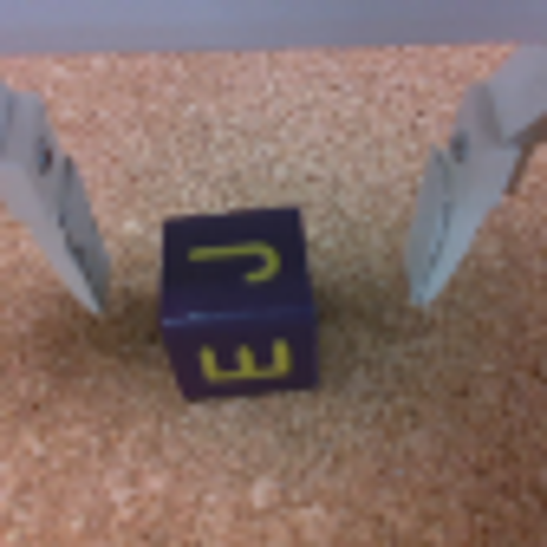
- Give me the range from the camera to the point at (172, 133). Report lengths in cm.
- Approximately 24.7 centimeters.
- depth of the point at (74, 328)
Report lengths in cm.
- Approximately 19.6 centimeters.
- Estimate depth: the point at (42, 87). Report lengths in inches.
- Approximately 10.6 inches.
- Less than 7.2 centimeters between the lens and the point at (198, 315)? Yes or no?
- No.
